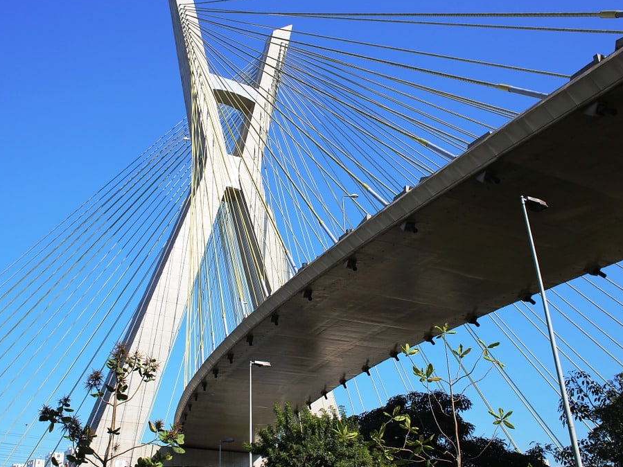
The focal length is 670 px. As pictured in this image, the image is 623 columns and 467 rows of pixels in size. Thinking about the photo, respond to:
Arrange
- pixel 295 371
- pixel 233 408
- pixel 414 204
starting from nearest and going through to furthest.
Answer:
pixel 414 204, pixel 295 371, pixel 233 408

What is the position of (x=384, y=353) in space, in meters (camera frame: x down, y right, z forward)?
(4.09, 2.46, 23.03)

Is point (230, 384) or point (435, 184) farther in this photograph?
point (230, 384)

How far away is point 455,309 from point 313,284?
14.9ft

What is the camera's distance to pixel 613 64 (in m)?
9.87

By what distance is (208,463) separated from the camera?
39681 mm

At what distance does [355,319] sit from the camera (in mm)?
19505

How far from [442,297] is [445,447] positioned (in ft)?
35.8

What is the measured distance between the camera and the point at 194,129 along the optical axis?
2506 centimetres

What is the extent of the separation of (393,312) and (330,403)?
12.5 m

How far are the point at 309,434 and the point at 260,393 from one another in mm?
10643

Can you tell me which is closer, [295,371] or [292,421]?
[292,421]

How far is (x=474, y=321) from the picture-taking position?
19.4m

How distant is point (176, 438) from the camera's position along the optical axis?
9364 mm

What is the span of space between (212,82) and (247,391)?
12.3m

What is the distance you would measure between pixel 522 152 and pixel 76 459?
8654 millimetres

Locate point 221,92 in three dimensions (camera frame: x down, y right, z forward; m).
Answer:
(-5.82, -3.73, 27.70)

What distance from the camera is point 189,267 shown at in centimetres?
2639

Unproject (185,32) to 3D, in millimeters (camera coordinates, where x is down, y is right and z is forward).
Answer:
(-7988, -5009, 26551)

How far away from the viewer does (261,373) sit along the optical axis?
24.6 m

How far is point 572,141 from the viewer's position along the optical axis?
11328 mm

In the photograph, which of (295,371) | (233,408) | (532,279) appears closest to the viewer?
(532,279)

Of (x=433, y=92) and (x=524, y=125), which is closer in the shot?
(x=524, y=125)
